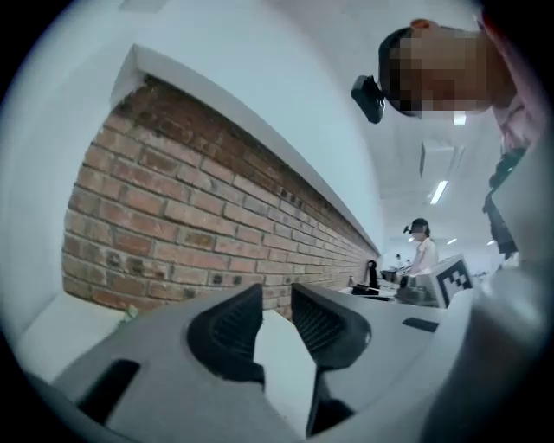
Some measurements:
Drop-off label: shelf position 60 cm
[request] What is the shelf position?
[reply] 60 cm
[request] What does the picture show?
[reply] A fisheye view past a black two-fingered gripper shows a brick wall and people wearing head-mounted devices in a bright white room.
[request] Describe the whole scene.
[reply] A black gripper points into a bright room with white walls and a long section of exposed red brick. One person with a blurred face leans in at the upper right, and another stands farther back. Both wear dark devices on their heads, and lights glow on the ceiling.
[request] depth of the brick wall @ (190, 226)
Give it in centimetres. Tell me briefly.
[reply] Along the camera's viewing axis, the brick wall @ (190, 226) is 35.3 cm out.
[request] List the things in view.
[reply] Gripper fingers, brick wall, people, ceiling lights, black-and-white marker
